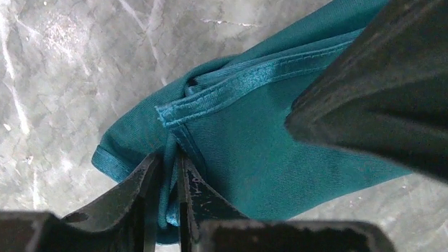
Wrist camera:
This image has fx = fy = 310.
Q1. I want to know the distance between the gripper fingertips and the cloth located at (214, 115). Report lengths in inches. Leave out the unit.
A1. 1.4

